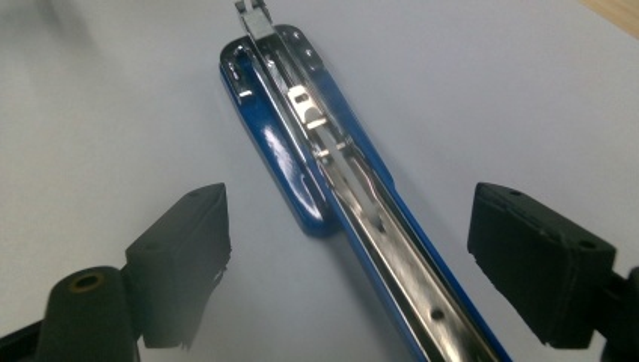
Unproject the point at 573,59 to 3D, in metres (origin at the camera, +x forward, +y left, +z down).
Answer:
(0.191, -0.150, -0.072)

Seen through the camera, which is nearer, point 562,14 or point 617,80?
point 617,80

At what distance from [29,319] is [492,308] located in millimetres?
200

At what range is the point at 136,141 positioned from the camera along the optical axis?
7.30 inches

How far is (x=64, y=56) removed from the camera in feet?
0.730

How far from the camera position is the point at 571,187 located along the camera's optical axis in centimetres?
15.4

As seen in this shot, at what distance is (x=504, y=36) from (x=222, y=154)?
187 mm

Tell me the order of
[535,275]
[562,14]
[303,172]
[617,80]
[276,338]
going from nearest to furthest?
1. [535,275]
2. [276,338]
3. [303,172]
4. [617,80]
5. [562,14]

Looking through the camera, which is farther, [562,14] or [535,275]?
[562,14]

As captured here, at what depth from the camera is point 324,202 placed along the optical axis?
146mm

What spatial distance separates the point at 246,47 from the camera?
0.588 feet

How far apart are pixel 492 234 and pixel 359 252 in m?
0.048

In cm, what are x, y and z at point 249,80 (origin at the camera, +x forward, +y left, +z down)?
(17.9, 3.8, -5.5)

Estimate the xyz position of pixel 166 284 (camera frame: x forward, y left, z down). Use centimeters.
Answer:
(6.3, 2.9, 2.0)

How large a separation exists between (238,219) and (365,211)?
68 mm

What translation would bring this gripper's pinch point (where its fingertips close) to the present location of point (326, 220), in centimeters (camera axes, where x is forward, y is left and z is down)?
(3.4, 0.5, 0.9)

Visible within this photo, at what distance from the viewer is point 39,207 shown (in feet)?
0.556

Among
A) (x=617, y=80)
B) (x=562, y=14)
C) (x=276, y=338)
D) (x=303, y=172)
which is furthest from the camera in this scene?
(x=562, y=14)

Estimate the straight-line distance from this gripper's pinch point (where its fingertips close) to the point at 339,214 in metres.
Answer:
0.017

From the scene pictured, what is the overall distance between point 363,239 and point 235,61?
130 millimetres

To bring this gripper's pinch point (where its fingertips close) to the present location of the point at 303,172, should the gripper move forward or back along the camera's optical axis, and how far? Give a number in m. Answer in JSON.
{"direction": "forward", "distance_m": 0.041}

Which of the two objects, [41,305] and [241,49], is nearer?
[41,305]

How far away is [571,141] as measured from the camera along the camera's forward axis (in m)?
0.166

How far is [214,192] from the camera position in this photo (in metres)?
0.089

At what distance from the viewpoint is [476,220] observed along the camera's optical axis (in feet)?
0.301

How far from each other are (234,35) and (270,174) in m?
0.113

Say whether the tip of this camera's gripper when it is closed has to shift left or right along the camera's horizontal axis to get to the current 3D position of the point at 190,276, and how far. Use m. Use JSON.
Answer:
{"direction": "left", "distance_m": 0.036}
